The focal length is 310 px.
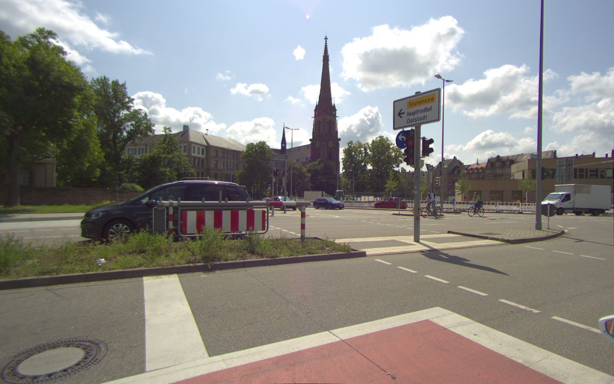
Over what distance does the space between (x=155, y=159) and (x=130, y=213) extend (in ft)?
190

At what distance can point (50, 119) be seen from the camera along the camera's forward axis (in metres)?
20.0

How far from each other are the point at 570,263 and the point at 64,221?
17.6 meters

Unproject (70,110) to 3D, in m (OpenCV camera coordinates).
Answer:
(-15.92, -5.39, 20.97)

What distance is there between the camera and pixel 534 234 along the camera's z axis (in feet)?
37.4

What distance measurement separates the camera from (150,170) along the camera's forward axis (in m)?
58.0

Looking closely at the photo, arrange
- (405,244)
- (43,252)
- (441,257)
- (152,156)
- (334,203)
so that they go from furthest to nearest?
(152,156) → (334,203) → (405,244) → (441,257) → (43,252)

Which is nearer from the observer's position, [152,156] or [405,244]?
[405,244]

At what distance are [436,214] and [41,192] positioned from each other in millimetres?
41887

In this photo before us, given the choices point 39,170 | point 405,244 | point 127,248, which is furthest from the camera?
point 39,170

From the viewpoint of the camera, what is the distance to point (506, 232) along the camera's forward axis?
11497mm

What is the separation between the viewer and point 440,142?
30.1 meters

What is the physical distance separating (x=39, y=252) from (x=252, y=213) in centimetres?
411

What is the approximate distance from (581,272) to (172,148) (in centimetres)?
7003

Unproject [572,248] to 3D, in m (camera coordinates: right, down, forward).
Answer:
(7.66, 1.52, 9.15)

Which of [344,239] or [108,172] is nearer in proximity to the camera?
[344,239]

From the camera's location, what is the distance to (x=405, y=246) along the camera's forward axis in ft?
28.0

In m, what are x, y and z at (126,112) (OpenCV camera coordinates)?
(-35.58, -15.33, 61.22)

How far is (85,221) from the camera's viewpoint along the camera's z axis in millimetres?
13723

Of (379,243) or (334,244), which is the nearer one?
(334,244)

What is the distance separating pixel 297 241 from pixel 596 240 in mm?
10944

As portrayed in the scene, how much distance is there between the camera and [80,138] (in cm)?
3599

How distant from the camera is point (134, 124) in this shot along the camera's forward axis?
2307 inches
